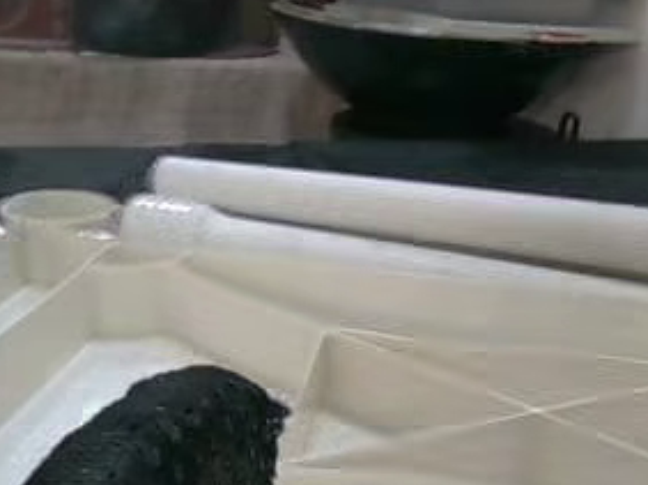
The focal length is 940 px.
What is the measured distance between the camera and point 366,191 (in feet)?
1.600

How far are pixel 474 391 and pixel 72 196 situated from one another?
0.276 meters

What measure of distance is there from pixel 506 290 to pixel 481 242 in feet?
0.136

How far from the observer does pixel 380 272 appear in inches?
17.47

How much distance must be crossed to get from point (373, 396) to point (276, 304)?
8.9 centimetres

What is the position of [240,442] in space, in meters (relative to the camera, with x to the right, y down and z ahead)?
(-0.008, 0.020, 0.094)

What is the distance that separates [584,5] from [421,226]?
62.9cm

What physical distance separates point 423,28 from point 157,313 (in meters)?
0.585

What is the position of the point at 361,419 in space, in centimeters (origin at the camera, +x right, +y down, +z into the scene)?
(1.5, 7.0, 36.8)

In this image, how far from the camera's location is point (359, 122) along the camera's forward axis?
102.9cm

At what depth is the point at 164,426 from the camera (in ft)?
0.270

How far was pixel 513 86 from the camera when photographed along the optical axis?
1014 millimetres

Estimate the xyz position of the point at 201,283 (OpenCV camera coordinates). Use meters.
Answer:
(-0.054, 0.019, 0.441)

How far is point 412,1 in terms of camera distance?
980mm

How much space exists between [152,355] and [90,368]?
0.092ft

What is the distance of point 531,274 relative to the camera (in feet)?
1.475

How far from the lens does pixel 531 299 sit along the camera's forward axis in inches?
17.22

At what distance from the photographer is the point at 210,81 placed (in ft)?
3.917
